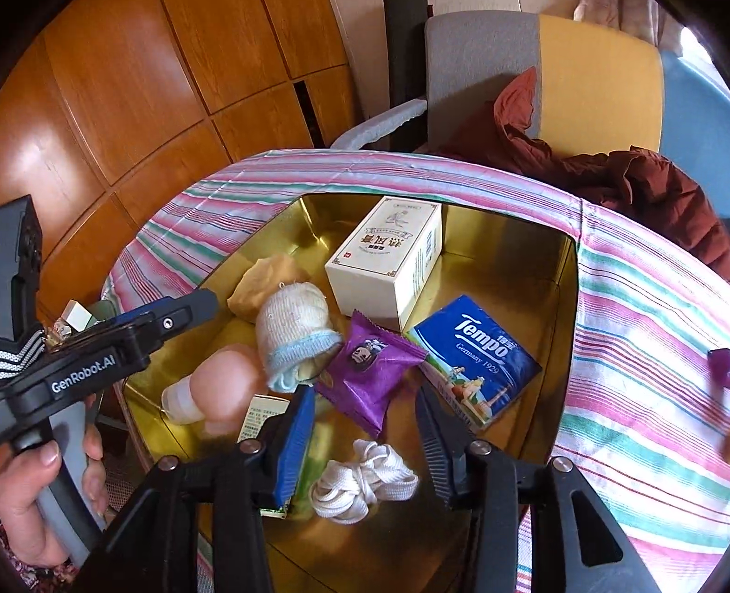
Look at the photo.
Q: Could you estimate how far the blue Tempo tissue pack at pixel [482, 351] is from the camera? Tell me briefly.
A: 14.7cm.
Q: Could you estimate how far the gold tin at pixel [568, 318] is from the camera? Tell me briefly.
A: 13.7cm.
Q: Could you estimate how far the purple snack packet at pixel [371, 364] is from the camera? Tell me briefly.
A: 14.7cm.
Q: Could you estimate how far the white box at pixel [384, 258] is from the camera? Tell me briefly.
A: 17.8cm.
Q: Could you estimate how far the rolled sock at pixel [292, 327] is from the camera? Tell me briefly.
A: 17.3cm.
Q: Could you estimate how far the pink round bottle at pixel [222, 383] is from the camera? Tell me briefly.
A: 16.9cm.
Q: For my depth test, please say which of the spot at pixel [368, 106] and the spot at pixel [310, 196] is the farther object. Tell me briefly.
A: The spot at pixel [368, 106] sits farther back.
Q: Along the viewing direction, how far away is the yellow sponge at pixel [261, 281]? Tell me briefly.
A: Approximately 22.5cm.
